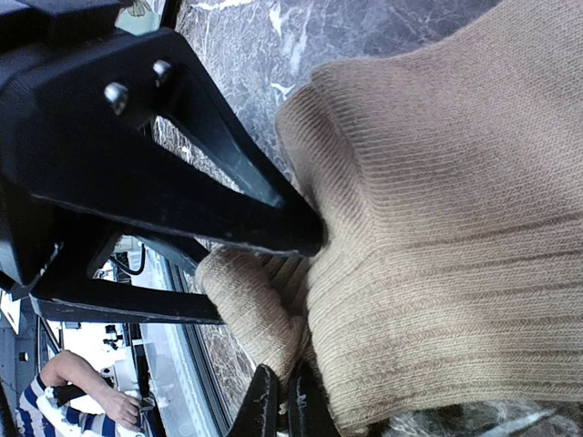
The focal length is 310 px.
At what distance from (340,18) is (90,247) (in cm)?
11.1

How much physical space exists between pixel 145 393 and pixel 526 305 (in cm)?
100.4

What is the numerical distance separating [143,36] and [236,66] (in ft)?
0.28

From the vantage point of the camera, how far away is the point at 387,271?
0.209 ft

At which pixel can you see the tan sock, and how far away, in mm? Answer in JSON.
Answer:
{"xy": [437, 228], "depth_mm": 55}

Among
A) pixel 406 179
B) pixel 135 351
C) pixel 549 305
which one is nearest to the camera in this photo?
pixel 549 305

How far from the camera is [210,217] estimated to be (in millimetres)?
64

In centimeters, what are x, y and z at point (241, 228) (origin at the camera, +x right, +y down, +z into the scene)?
(-0.9, 0.2, 6.9)

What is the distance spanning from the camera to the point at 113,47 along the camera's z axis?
2.30 inches

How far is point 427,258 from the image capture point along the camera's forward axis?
0.187ft

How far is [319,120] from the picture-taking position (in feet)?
0.24

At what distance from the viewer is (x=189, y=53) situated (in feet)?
0.27

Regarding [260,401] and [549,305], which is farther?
[260,401]

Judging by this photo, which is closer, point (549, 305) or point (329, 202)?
point (549, 305)

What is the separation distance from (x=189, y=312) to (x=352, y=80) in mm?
83

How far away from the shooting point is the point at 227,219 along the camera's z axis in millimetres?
66

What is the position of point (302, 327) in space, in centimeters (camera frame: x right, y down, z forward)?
(0.6, 3.1, 8.6)

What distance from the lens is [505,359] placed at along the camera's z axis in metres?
0.04
